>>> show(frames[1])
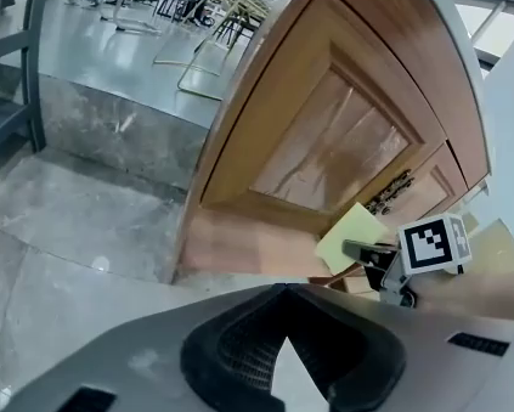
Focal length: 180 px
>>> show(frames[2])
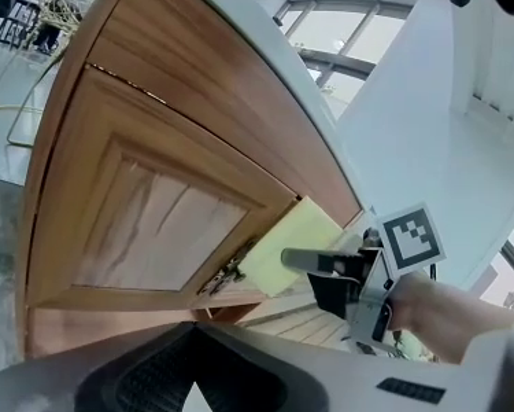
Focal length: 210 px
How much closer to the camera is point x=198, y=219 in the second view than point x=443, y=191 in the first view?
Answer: 5.2 cm
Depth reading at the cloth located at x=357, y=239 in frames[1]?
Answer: 29.6 cm
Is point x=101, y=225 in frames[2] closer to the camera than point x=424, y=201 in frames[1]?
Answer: yes
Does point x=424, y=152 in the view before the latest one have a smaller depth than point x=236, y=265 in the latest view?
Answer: yes
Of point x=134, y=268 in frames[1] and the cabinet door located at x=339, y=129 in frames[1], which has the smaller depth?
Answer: the cabinet door located at x=339, y=129 in frames[1]
